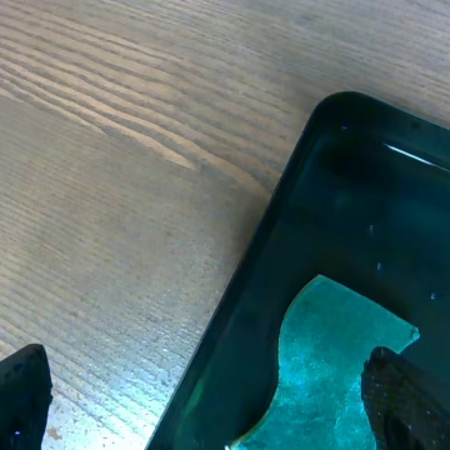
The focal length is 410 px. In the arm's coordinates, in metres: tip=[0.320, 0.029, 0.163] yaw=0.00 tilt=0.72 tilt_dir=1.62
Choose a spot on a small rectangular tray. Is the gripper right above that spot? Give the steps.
Small rectangular tray: pixel (438, 224)
Going straight down, the gripper lands at: (218, 347)
Error right in the image ~ 0.148 m
Error up in the image ~ 0.080 m
Image right, in the arm's axes = (cos(yaw), sin(yaw)) = (cos(0.00), sin(0.00)) = (1.000, 0.000)
Image up, in the arm's axes = (-sin(yaw), cos(yaw)) = (0.000, 1.000)
Move = error right * image right + error up * image up = 0.148 * (1.000, 0.000) + 0.080 * (0.000, 1.000) = (0.148, 0.080) m
Goal = tip + move = (0.320, 0.029) + (0.148, 0.080) = (0.468, 0.109) m
Distance to move = sqrt(0.148**2 + 0.080**2) = 0.168 m
Lined up (within 0.02 m)? 0.168 >= 0.02, so no
